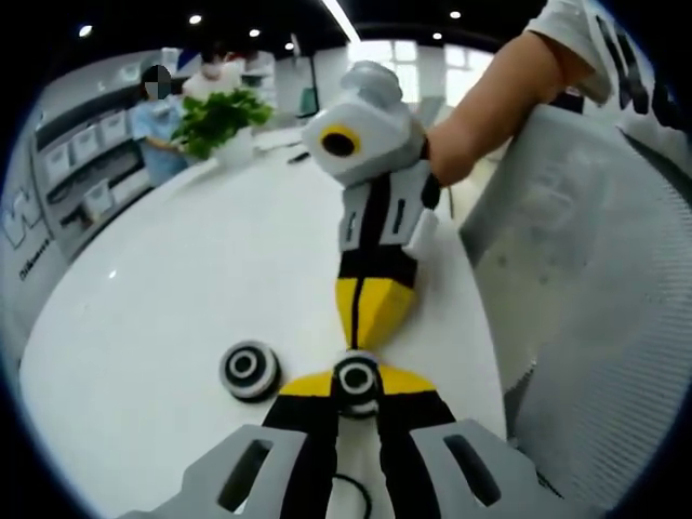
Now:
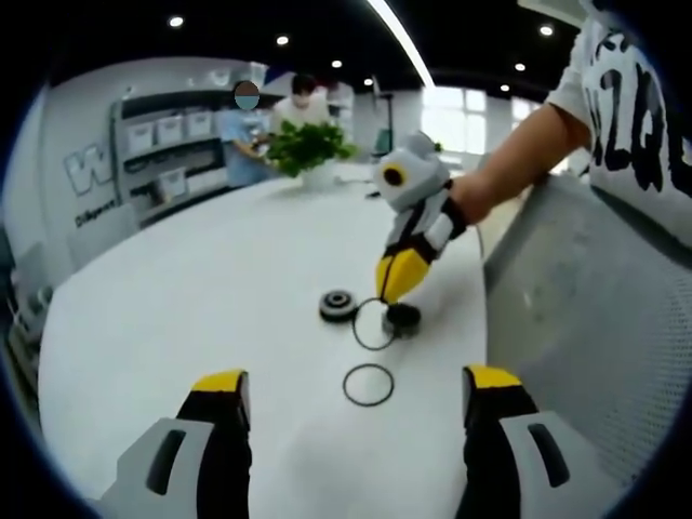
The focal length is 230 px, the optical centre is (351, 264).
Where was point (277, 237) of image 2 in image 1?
[179, 245]
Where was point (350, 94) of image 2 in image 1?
[271, 61]
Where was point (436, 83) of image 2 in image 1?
[362, 38]
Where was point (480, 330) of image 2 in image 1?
[490, 359]
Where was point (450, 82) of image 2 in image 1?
[377, 36]
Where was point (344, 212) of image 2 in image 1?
[261, 187]
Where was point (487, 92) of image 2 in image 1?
[417, 42]
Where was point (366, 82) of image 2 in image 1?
[286, 47]
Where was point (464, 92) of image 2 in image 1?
[393, 44]
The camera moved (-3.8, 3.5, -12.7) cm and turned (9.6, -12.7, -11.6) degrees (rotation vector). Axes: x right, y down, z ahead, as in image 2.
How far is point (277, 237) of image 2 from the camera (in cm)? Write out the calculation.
In image 1: (179, 245)
Lens distortion: too large to triangulate
Depth by eye: about 47.7 cm
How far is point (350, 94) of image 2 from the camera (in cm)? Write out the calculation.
In image 1: (271, 61)
Lens distortion: too large to triangulate
Depth by eye: about 384.2 cm
